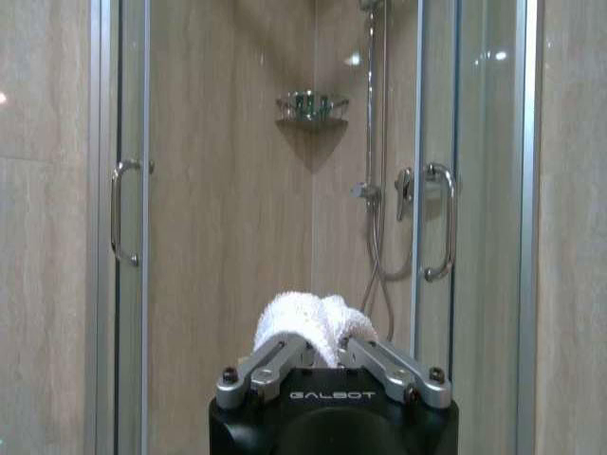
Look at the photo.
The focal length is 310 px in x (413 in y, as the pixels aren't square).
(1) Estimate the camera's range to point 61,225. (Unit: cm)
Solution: 88.3 centimetres
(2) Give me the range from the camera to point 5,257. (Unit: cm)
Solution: 81.3 centimetres
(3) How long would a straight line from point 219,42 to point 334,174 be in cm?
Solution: 60.9 centimetres
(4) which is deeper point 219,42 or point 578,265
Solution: Point 219,42
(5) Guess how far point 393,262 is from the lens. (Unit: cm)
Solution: 112.8 centimetres
